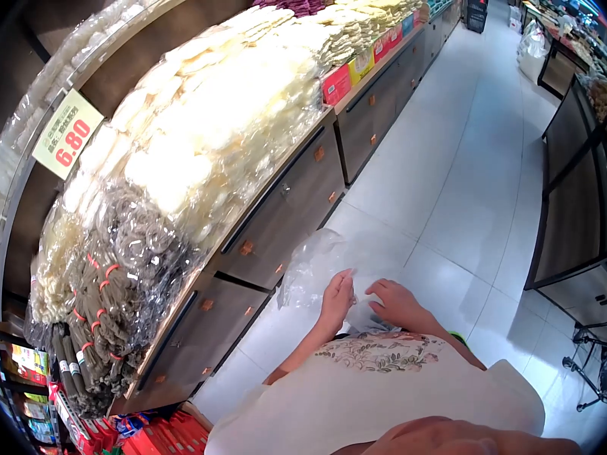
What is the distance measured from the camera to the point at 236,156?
63.8 centimetres

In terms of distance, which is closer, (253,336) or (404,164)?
(253,336)

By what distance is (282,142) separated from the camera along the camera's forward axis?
2.613 feet

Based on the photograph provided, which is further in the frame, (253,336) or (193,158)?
(253,336)

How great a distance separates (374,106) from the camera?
3.870 feet

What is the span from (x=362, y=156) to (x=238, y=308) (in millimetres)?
1130

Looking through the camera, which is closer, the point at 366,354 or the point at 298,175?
the point at 366,354

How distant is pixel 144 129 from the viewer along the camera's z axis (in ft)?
2.124

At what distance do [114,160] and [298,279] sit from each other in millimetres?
763

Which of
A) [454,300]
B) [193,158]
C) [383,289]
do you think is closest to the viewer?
[383,289]

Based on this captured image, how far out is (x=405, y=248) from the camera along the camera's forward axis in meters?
1.313

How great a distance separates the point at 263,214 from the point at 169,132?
0.486 metres

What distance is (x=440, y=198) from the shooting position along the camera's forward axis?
1.353m

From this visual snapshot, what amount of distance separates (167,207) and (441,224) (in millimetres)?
1449

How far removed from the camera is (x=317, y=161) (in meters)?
1.005

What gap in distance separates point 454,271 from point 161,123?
5.412 ft

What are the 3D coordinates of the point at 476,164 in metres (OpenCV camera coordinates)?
(1.319, -0.472, 1.383)

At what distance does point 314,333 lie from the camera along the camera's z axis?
1.286 feet

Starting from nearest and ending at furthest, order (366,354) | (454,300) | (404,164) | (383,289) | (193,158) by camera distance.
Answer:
(366,354)
(383,289)
(193,158)
(454,300)
(404,164)

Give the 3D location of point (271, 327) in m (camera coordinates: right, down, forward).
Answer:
(-0.182, 0.565, 1.226)

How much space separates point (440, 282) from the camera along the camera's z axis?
1.180 m

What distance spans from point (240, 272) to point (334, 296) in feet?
2.051

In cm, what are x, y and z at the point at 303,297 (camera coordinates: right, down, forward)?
(0.1, 16.2, 52.7)
